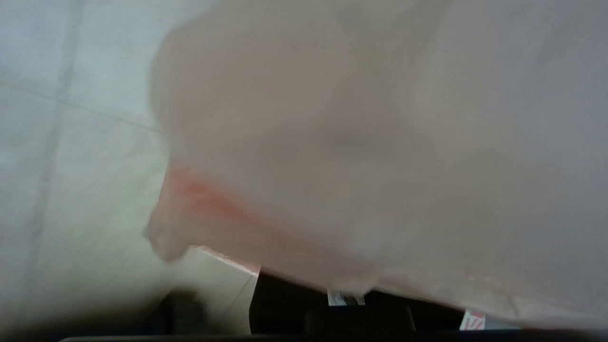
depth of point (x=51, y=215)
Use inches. around 14 inches
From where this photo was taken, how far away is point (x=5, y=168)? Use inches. around 12 inches
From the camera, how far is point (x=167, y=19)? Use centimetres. around 26 centimetres
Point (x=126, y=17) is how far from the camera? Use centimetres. around 25 centimetres
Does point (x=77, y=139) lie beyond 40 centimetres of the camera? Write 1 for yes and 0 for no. 0
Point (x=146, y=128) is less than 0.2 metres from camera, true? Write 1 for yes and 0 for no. 0
